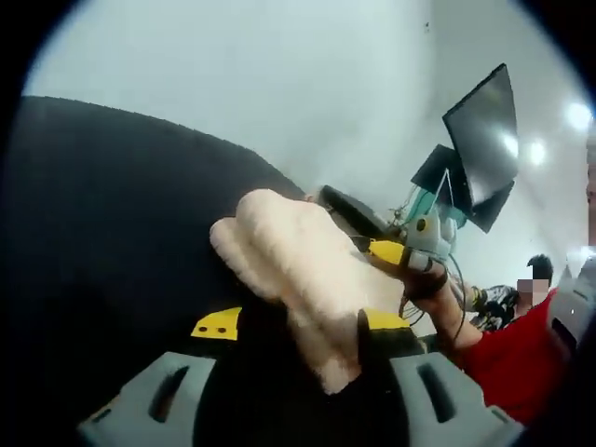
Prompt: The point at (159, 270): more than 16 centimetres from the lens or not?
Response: no

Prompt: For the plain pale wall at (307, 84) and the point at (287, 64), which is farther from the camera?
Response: the plain pale wall at (307, 84)

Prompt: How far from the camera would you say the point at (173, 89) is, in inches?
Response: 13.4 inches

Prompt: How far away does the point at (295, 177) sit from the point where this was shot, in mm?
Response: 1000 millimetres

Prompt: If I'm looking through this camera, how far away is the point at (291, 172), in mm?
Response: 953 millimetres

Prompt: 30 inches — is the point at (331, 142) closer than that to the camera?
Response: no

